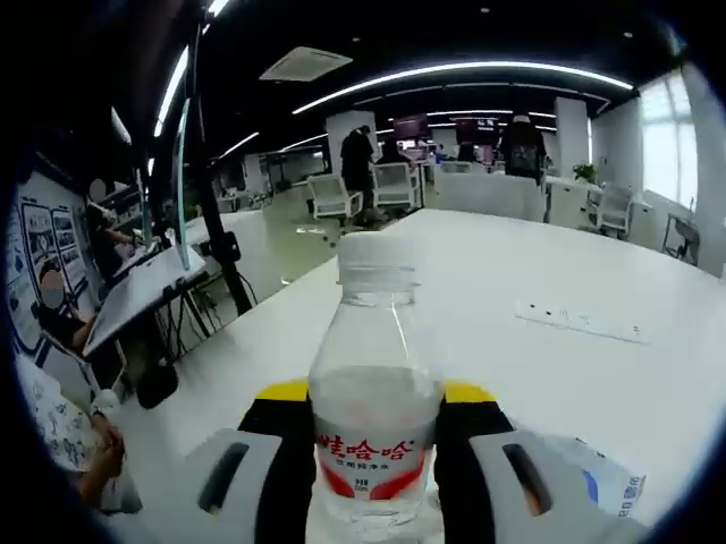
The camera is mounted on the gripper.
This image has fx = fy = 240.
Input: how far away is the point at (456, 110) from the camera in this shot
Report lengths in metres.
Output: 4.109 m or so.
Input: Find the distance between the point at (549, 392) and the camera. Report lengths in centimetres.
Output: Maybe 19.8 cm.
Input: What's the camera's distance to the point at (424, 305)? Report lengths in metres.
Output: Depth: 0.393 m.
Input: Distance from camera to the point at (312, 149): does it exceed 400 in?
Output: Nope
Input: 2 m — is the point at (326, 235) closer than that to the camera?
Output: Nope
